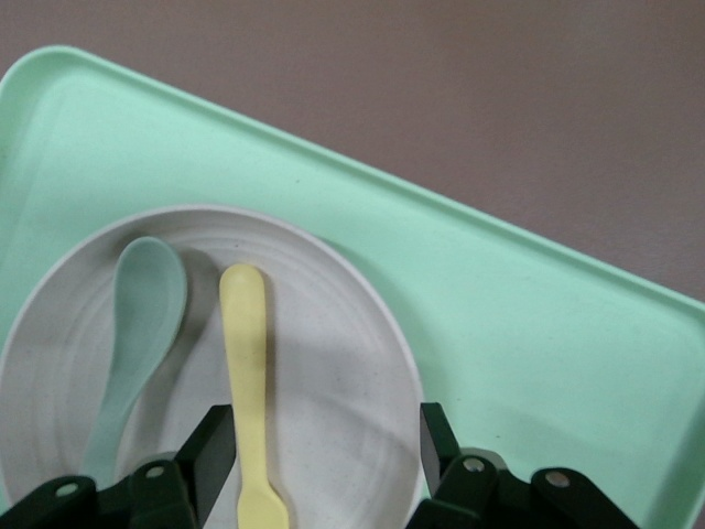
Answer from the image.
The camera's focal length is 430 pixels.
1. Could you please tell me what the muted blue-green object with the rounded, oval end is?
It is a spoon.
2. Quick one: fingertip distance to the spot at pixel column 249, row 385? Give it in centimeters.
Approximately 5.4 centimeters.
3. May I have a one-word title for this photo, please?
Tableware
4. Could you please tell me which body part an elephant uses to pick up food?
Its trunk
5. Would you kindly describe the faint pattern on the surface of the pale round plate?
Faint concentric rings
